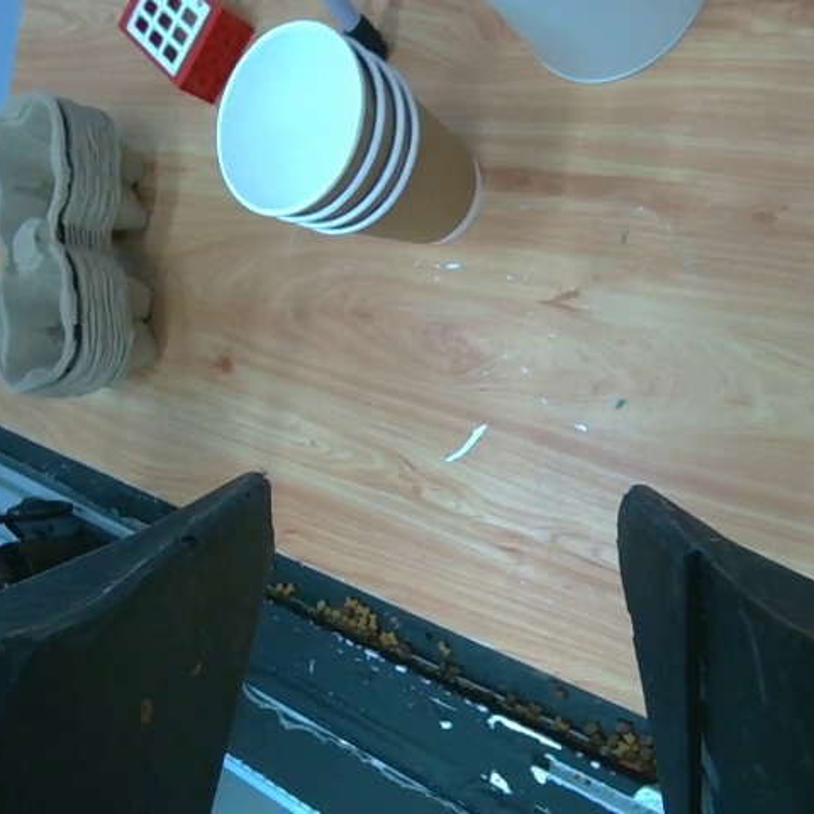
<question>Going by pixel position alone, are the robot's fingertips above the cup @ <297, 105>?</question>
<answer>No.</answer>
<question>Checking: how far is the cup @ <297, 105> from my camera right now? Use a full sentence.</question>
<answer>The distance between the camera and the cup @ <297, 105> comes out to 325 mm.</answer>
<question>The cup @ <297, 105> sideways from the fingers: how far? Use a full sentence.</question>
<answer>The off-center distance of the cup @ <297, 105> from the gripper centerline is 73 mm left.</answer>
